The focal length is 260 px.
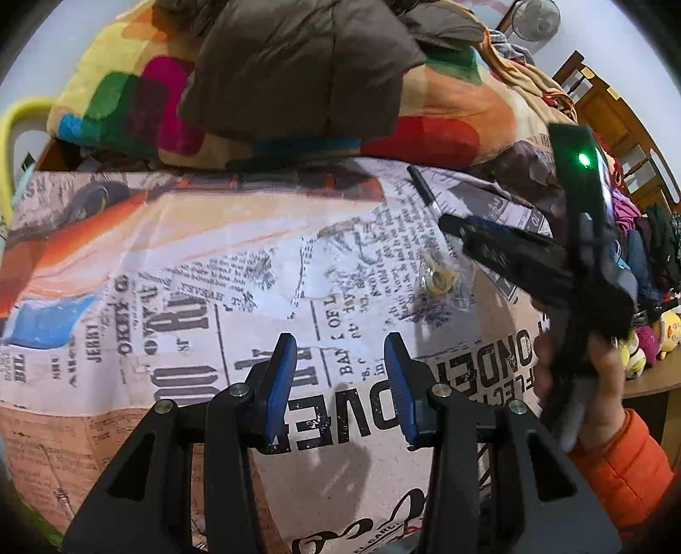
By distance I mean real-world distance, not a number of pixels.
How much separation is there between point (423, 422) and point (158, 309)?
0.654ft

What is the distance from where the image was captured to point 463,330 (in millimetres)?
219

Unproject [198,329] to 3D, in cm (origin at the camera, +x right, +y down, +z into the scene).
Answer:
(-10.7, 4.2, 17.4)

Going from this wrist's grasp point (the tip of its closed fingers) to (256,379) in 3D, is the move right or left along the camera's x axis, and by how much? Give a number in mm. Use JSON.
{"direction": "left", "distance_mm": 31}

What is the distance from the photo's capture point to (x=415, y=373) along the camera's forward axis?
0.08 m

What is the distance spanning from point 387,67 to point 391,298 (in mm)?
181

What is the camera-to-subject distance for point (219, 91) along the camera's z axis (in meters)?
0.15

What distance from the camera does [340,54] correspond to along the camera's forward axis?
13.3 cm

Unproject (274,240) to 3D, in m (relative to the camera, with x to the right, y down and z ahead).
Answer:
(-0.054, -0.028, 0.210)

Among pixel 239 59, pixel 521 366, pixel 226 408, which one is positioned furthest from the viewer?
pixel 521 366

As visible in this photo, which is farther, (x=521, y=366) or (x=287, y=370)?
(x=521, y=366)

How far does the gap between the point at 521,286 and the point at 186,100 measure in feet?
0.95

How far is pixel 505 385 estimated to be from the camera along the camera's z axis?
0.694 ft

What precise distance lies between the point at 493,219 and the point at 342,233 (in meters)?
0.19

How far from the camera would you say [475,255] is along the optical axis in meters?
0.14

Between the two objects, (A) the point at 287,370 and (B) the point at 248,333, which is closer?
(A) the point at 287,370

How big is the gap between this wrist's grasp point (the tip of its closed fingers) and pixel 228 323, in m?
0.10

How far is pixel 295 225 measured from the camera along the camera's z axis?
0.713ft

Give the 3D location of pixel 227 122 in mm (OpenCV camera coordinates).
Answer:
(-98, -131, 183)

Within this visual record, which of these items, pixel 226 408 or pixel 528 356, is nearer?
pixel 226 408

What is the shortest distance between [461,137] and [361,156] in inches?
5.72

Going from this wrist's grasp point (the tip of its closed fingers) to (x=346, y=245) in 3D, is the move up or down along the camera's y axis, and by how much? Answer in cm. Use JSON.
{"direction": "up", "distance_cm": 5.9}

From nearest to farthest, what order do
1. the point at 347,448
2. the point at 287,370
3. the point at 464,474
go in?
the point at 464,474, the point at 287,370, the point at 347,448

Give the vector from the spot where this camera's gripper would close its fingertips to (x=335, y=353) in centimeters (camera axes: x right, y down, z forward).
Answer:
(-0.4, 2.4, 6.0)

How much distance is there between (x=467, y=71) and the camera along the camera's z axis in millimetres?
278

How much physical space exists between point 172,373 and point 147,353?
0.03 m

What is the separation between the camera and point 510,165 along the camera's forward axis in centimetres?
32.1
